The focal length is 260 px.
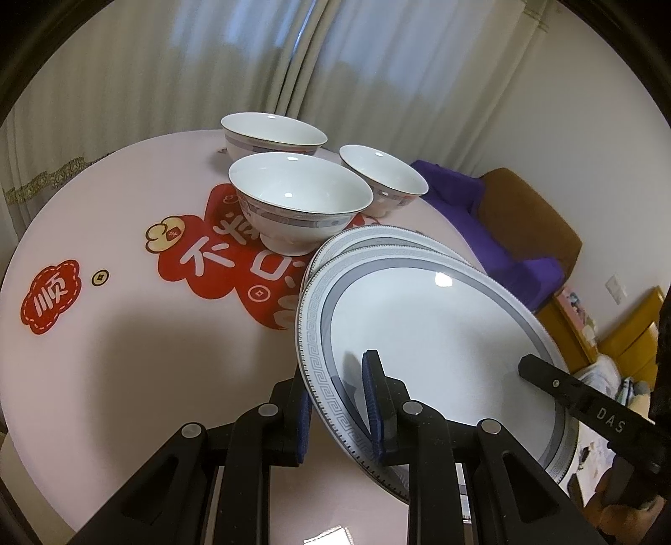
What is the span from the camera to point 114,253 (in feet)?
0.565

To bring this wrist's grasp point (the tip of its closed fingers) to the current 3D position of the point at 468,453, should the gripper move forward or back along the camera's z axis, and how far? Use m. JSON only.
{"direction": "back", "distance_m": 0.065}

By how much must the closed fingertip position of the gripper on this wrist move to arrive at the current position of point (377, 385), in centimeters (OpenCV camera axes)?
(1.8, 0.2, -3.3)

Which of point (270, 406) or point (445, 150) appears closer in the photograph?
point (270, 406)

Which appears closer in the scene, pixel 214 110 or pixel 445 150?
pixel 214 110

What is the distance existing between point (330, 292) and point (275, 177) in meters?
0.157

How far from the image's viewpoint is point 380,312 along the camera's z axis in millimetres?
181

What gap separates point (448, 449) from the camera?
2.35 inches

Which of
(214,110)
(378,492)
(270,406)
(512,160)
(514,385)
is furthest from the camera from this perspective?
(512,160)

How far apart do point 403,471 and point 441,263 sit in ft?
0.597

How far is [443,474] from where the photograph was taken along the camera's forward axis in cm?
5.1

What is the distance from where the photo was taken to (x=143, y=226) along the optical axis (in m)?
0.202

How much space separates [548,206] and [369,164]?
1.381 meters

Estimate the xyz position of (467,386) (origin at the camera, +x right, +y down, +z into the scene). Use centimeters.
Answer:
(9.8, 7.0, 16.6)

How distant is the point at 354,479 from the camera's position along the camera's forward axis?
13.3 cm

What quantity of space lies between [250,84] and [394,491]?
114.9 cm

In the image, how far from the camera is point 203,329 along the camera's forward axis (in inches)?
6.53

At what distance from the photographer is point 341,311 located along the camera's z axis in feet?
0.526

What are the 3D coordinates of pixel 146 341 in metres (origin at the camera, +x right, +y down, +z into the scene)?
(-0.127, 0.034, 0.143)

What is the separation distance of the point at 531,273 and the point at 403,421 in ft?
3.233

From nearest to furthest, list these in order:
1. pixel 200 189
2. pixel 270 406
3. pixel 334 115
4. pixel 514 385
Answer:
pixel 270 406 < pixel 514 385 < pixel 200 189 < pixel 334 115

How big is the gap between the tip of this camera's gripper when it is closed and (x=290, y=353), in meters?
0.057

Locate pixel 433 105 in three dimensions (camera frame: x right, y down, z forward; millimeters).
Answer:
(520, -971, 1053)

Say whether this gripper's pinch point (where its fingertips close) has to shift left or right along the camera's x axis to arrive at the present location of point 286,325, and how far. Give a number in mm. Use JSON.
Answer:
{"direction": "left", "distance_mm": 35}

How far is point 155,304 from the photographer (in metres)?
0.162

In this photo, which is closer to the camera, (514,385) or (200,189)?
(514,385)

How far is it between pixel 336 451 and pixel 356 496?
0.035 meters
